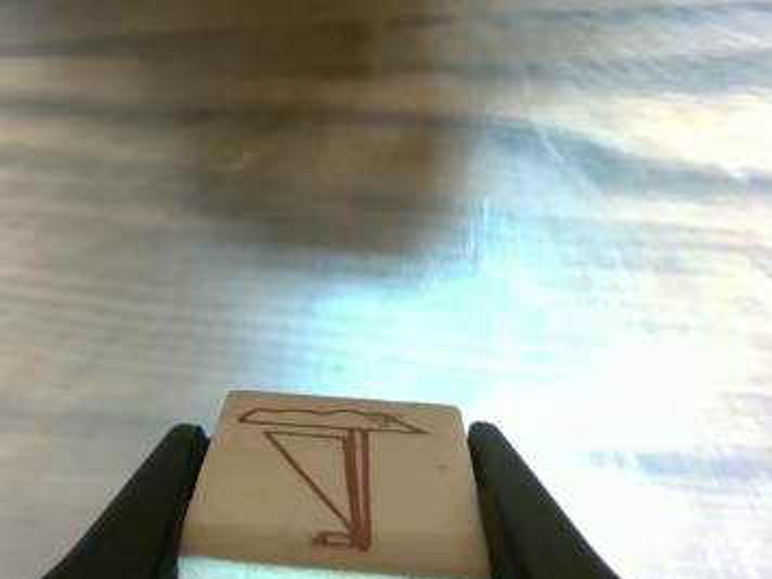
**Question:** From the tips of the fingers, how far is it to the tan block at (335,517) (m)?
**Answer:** 0.022 m

